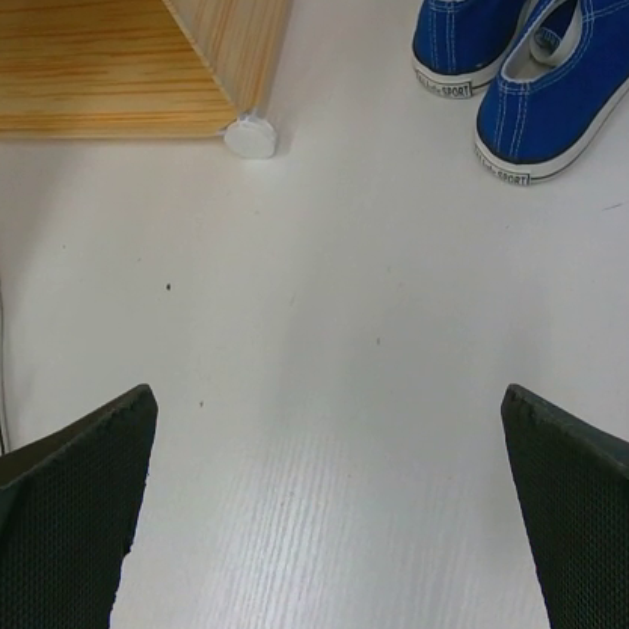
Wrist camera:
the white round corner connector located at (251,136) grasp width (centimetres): 3.7
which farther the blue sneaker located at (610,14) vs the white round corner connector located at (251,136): white round corner connector
